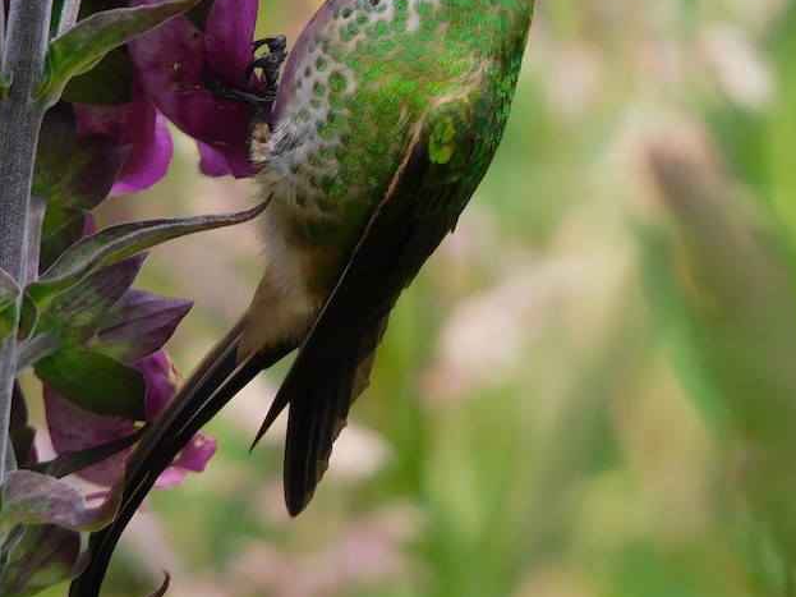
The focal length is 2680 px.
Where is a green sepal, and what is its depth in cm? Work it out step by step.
Position in the image: (124, 248)
Edges: (26, 292), (265, 200)
Apparent size = √((265 − 26)² + (292 − 200)²) = 256 px
Actual size ≈ 2.6 cm
Depth = focal length × actual size / apparent size = 2680 × 2.6 / 256 = 27.2 cm
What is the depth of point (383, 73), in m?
0.364
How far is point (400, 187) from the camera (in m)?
0.354
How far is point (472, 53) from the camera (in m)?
0.370
